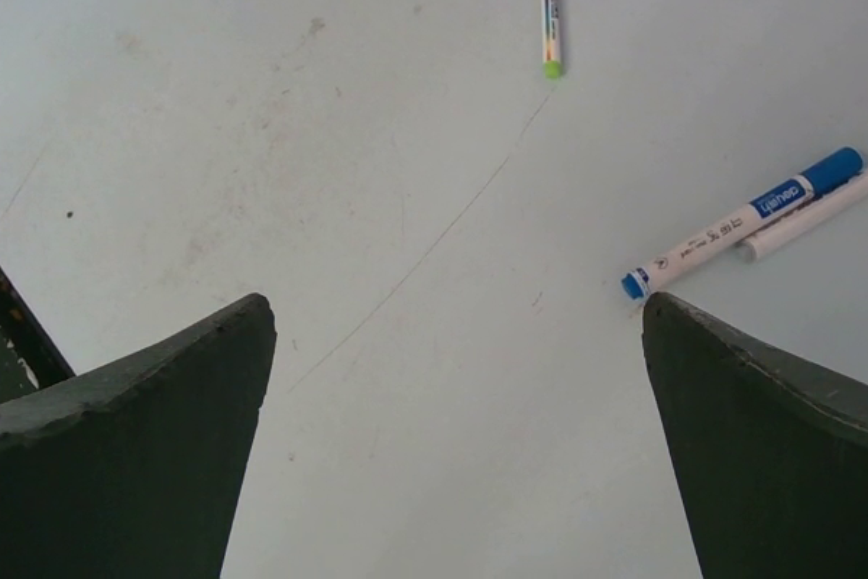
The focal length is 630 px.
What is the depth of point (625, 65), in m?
0.381
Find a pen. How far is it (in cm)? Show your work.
Location: (838, 167)
Endpoints: (625, 291), (860, 155)
Apparent size = sqrt((860 - 625)**2 + (291 - 155)**2) = 272 px
Actual size ~ 14.6 cm
Depth = focal length * actual size / apparent size = 630 * 14.6 / 272 = 33.8 cm
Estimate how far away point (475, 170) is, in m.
0.378
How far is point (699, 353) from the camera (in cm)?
11.4
